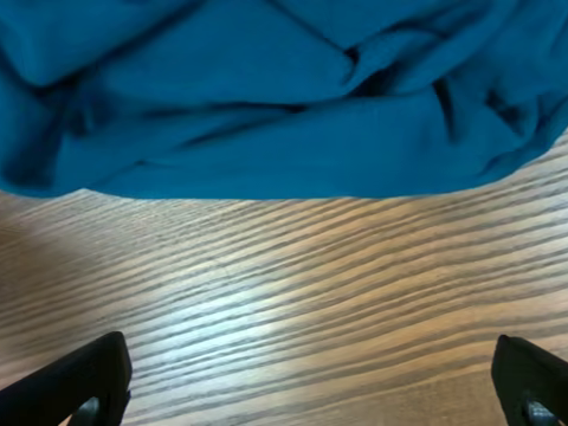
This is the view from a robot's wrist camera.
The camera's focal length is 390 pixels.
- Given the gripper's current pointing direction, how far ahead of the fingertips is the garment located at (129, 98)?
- 0.111 m.
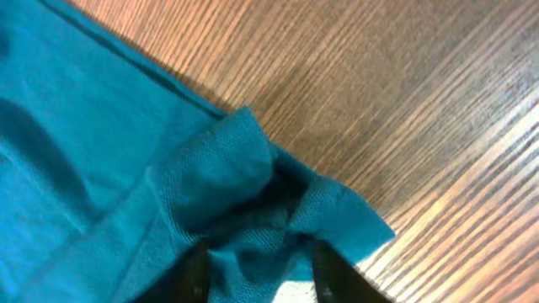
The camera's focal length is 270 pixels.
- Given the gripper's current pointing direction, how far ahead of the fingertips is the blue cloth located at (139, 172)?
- 0.064 m.
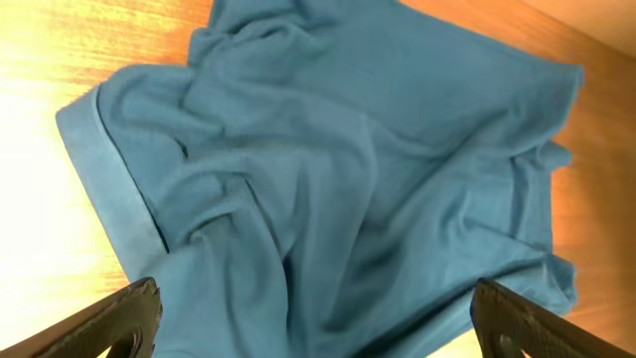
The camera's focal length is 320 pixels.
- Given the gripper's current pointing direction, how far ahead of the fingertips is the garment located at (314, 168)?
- 0.198 m.
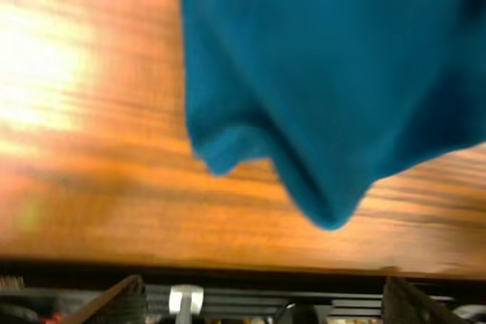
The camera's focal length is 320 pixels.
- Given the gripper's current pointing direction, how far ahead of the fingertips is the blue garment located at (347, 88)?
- 0.078 m.
